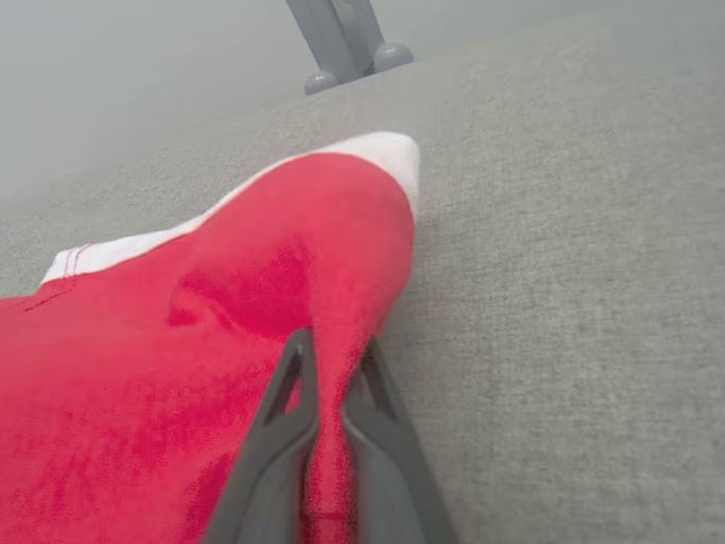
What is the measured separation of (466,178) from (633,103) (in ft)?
0.19

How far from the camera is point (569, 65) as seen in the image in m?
0.21

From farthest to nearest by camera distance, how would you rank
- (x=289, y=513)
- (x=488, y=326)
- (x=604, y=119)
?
(x=604, y=119) > (x=488, y=326) > (x=289, y=513)

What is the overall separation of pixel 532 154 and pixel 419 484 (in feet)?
0.45

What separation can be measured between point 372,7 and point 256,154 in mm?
328

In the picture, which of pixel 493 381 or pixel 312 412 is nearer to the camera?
pixel 312 412

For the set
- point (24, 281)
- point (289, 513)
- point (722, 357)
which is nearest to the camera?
point (289, 513)

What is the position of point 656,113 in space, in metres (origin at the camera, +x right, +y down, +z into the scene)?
(0.090, -0.048, 0.171)

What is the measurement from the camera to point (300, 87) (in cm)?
58.2

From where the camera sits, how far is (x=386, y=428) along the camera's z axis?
0.247 ft

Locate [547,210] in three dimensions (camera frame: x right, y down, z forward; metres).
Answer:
(0.053, -0.018, 0.158)

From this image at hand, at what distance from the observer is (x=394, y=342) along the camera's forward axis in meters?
0.15

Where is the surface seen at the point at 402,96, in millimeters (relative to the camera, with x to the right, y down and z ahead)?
(17, -79, 244)

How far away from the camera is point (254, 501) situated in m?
0.06

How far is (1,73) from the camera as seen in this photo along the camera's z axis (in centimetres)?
60.4

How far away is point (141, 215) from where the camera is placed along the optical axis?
0.26m

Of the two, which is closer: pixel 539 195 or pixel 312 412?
pixel 312 412

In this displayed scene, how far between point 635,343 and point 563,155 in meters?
0.07

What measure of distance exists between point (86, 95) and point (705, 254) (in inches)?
26.27

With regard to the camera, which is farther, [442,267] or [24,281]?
[24,281]

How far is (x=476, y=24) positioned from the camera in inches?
20.20

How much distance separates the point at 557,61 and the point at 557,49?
0.01 meters

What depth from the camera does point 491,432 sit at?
0.12 metres
